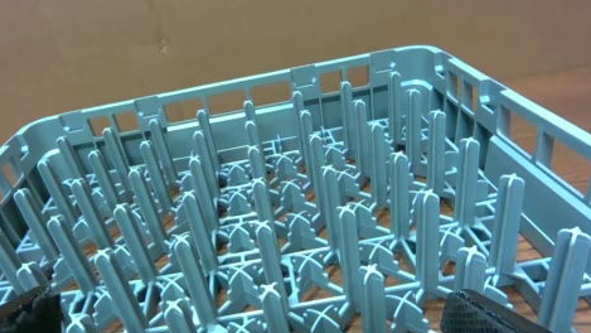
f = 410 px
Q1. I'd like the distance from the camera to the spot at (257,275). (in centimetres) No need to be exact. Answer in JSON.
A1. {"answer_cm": 33}

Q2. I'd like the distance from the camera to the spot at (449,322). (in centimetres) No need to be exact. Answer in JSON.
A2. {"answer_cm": 10}

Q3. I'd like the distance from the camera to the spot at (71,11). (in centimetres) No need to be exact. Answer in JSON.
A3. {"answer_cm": 52}

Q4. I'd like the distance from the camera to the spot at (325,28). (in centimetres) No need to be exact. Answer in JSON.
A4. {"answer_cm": 56}

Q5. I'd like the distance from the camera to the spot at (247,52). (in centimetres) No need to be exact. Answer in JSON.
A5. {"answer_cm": 57}

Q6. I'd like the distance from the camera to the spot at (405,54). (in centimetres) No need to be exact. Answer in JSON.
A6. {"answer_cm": 49}

